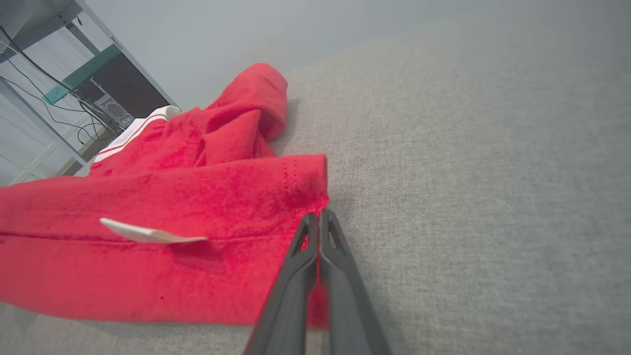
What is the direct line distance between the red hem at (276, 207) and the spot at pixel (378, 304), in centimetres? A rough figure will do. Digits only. 6
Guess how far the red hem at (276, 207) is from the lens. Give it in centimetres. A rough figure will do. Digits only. 12
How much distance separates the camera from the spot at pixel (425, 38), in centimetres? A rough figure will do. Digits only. 21
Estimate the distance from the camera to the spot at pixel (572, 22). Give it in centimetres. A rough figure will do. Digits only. 15
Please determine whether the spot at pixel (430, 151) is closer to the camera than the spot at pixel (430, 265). no
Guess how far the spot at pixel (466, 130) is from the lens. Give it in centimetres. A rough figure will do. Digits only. 13
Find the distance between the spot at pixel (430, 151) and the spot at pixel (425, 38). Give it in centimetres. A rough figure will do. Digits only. 14
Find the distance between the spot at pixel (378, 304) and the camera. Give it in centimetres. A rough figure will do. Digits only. 9
